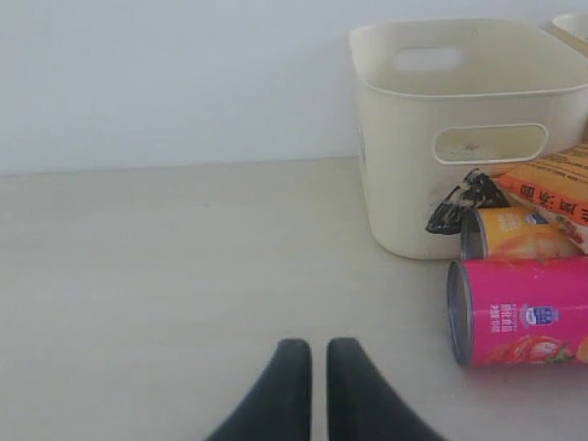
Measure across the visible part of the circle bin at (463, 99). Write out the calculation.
Real span ≈ 16.2 cm
Edge pixels: (361, 146), (584, 126)
Apparent span = √((584 − 361)² + (146 − 126)²) = 224 px
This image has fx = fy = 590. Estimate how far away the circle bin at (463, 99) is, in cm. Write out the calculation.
Distance = focal length × real span / apparent span = 590 × 16.2 / 224 = 42.7 cm
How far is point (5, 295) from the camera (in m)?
0.472
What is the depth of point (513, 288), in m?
0.347
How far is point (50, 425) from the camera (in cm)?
35.5
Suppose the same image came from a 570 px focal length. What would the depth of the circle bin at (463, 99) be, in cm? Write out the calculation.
Distance = focal length × real span / apparent span = 570 × 16.2 / 224 = 41.2 cm
